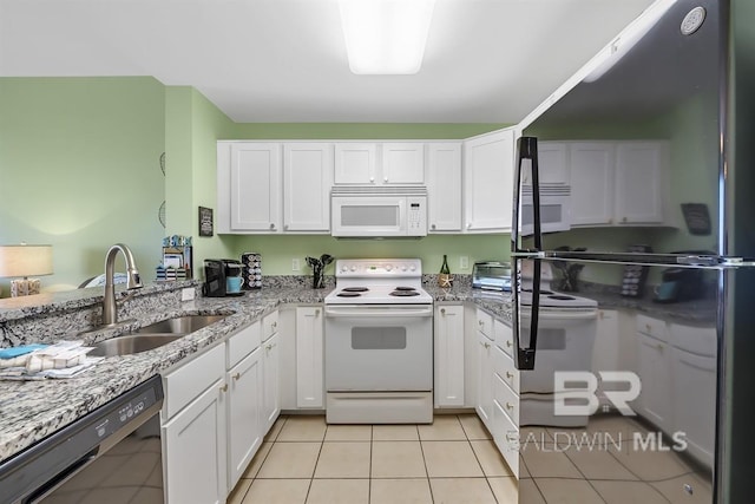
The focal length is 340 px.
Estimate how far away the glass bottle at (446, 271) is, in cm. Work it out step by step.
Edges: (445, 254), (445, 288)
Physical span ~ 30.3 cm
Span in pixels = 288 - 254 = 34 px
Depth = focal length * physical span / span in pixels = 340 * 30.3 / 34 = 303.0 cm
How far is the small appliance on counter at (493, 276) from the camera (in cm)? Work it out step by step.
Edges: (472, 276), (511, 276)
Physical span ~ 32.5 cm
Span in pixels = 511 - 472 = 39 px
Depth = focal length * physical span / span in pixels = 340 * 32.5 / 39 = 283.3 cm
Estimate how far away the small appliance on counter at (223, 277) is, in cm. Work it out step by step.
Edges: (204, 279), (243, 280)
Physical span ~ 28.8 cm
Span in pixels = sqrt((243 - 204)**2 + (280 - 279)**2) = 39 px
Depth = focal length * physical span / span in pixels = 340 * 28.8 / 39 = 251.1 cm
